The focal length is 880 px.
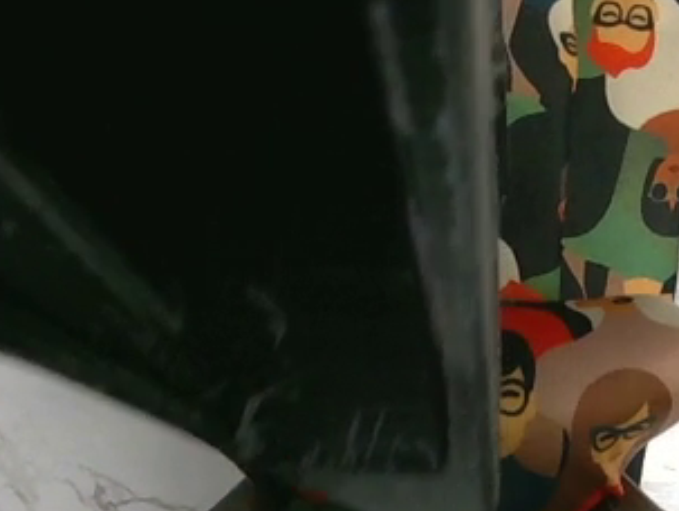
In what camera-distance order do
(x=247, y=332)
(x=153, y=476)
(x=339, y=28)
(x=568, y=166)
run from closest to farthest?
(x=339, y=28) → (x=247, y=332) → (x=568, y=166) → (x=153, y=476)

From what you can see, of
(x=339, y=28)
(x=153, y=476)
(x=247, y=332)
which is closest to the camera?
(x=339, y=28)

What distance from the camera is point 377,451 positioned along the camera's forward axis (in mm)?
80

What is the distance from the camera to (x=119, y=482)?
6.85 inches

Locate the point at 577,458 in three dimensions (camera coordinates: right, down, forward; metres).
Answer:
(0.029, 0.025, 0.103)

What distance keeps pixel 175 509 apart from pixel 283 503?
0.208 ft

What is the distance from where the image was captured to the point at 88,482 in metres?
0.175

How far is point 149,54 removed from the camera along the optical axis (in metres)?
0.052

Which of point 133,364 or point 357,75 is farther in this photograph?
point 133,364

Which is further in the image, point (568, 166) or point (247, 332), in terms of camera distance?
point (568, 166)

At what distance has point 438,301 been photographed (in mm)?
64

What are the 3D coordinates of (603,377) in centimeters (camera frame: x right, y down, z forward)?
(3.0, 1.4, 9.7)

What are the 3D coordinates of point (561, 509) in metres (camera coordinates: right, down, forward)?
(0.028, 0.032, 0.107)

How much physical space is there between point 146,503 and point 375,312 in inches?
4.84

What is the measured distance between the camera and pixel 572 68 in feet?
0.444

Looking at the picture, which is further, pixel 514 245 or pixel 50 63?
pixel 514 245

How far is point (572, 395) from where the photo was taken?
9.8 cm

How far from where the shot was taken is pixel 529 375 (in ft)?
0.319

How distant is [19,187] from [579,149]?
0.328 feet

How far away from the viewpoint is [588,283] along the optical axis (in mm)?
144
